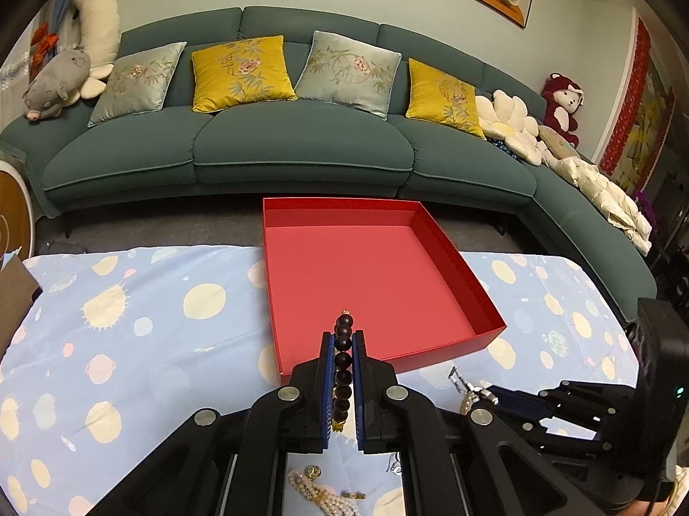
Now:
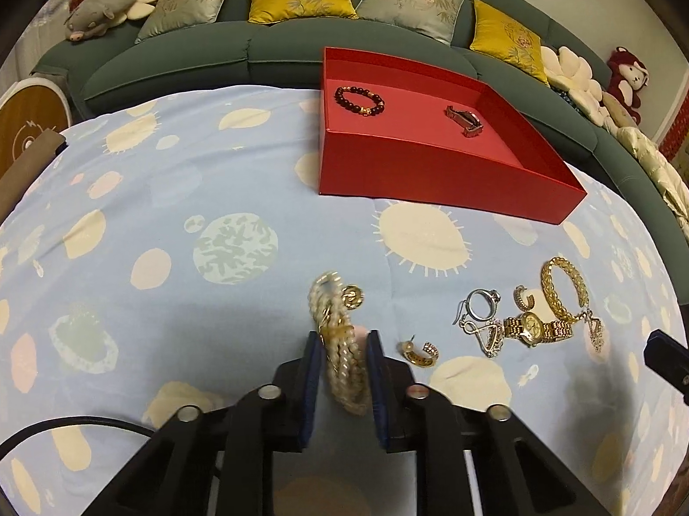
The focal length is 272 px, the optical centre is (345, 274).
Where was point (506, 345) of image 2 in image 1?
hidden
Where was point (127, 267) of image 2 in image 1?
hidden
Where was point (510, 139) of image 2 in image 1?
[441, 264]
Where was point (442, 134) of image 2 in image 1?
[376, 286]
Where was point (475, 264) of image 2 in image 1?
hidden
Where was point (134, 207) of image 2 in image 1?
[140, 403]
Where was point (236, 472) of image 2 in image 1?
on the gripper
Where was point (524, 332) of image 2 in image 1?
hidden
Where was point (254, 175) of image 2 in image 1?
[229, 377]
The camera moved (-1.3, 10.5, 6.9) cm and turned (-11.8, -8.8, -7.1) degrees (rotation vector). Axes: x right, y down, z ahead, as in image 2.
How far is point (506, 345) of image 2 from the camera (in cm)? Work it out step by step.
Same point in image 1: hidden, so can't triangulate
Depth by eye ~ 13.8 cm
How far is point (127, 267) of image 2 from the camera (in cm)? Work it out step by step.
Same point in image 1: hidden, so can't triangulate
Depth by eye ~ 12.8 cm
